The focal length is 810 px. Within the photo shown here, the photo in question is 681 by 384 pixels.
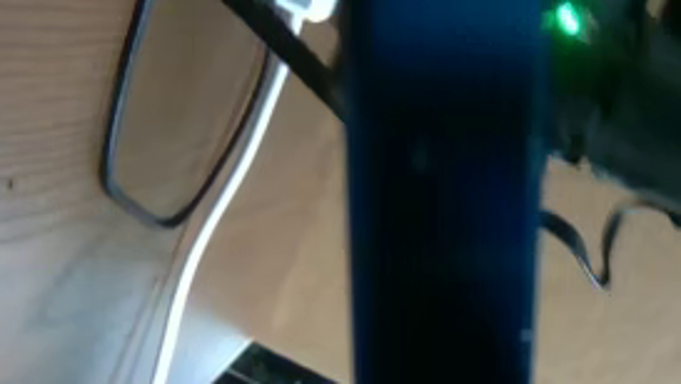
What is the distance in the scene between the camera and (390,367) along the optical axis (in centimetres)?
5.3

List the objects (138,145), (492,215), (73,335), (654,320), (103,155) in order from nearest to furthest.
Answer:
(492,215)
(103,155)
(138,145)
(73,335)
(654,320)

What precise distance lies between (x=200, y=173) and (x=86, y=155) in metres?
0.148

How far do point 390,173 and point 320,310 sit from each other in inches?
36.05

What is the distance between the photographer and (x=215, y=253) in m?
0.599

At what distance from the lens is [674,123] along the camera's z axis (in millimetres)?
195

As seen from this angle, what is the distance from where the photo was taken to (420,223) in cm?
5.0

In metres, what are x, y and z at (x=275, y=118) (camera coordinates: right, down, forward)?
(-0.043, -0.050, 0.586)

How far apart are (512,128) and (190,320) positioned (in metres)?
0.590

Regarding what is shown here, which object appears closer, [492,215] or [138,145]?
[492,215]

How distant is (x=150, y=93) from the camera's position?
0.373m

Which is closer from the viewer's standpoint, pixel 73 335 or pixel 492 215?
pixel 492 215

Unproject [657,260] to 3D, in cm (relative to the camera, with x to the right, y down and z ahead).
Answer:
(34.2, 7.3, 83.5)

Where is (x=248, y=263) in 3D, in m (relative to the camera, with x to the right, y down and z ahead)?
(-0.077, 0.063, 0.718)

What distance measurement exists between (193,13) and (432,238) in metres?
0.344

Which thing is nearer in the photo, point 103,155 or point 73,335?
point 103,155

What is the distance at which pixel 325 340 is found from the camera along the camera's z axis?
3.155ft

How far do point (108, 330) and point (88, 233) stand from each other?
0.103 m

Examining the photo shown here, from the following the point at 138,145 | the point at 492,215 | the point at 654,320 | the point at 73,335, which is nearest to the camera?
the point at 492,215

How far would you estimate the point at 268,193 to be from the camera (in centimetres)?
67.3

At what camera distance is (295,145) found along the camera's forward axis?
0.681m

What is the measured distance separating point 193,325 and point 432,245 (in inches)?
23.59

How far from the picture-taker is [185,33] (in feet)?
1.242
